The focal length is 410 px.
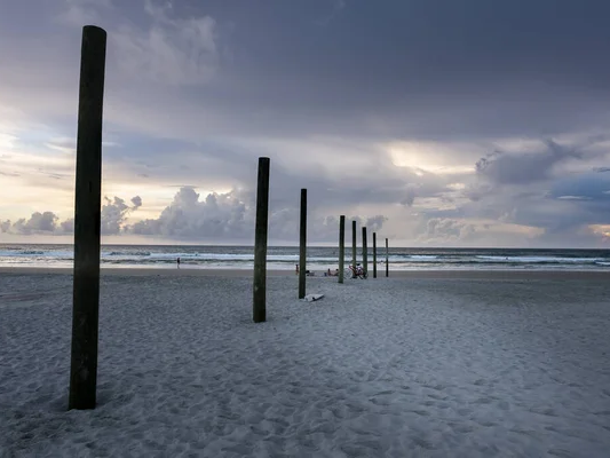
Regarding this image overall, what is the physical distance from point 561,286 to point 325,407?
21207 millimetres

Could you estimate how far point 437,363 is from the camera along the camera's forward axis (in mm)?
6689

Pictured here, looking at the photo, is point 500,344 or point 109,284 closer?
point 500,344

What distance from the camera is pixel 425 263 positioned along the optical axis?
1827 inches

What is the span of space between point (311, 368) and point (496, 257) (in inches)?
2776

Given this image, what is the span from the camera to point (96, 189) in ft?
14.6

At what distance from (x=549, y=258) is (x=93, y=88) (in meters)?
74.0

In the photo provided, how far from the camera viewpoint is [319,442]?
3.99 metres

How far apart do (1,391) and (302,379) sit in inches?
151

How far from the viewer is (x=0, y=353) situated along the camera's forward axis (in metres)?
7.17

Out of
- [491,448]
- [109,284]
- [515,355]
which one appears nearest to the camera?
[491,448]

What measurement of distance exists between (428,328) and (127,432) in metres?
7.15

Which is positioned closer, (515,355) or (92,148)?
(92,148)

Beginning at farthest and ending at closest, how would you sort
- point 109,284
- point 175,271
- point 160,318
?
point 175,271 → point 109,284 → point 160,318

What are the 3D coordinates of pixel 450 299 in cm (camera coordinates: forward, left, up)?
(1523, -538, -261)

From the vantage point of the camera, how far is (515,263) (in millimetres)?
47680

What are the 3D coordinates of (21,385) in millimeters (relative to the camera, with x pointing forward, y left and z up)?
(5564, 3749, -2068)

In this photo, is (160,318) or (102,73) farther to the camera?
(160,318)

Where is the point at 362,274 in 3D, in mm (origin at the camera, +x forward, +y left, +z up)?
(24401, -3384, -2679)

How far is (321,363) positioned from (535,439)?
10.7 feet

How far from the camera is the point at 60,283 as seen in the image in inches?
775

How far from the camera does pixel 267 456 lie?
3728mm

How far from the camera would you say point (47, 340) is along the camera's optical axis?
8137 millimetres
